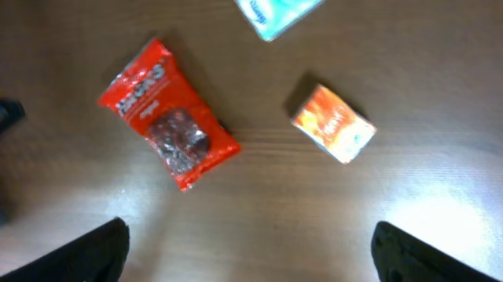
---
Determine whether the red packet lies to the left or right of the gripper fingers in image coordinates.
Left.
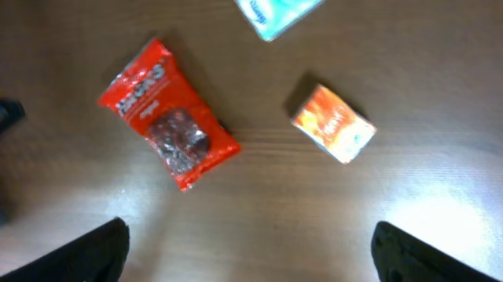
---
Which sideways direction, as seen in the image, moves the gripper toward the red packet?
Left.
